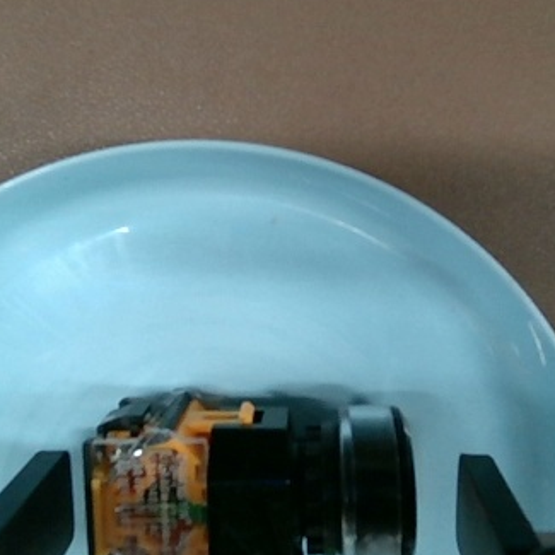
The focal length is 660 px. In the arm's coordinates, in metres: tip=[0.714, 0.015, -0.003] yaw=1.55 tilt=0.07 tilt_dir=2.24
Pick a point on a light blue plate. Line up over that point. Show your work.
Light blue plate: pixel (108, 275)
Spot straight below the gripper: (264, 491)
Gap right in the picture ≈ -0.035 m
Gap up in the picture ≈ 0.055 m
Picture right, in the arm's axes = (cos(yaw), sin(yaw)) = (cos(1.55), sin(1.55)) = (0.021, 1.000)
Picture up, in the arm's axes = (-sin(yaw), cos(yaw)) = (-1.000, 0.021)
Move = gap right · picture right + gap up · picture up = -0.035 · (0.021, 1.000) + 0.055 · (-1.000, 0.021) = (-0.056, -0.034) m
Goal = tip + move = (0.714, 0.015) + (-0.056, -0.034) = (0.658, -0.019) m
Distance to move = √((-0.056)² + (-0.034)²) = 0.066 m
Lined up to begin with (within 0.02 m)? 0.066 ≥ 0.02, so no
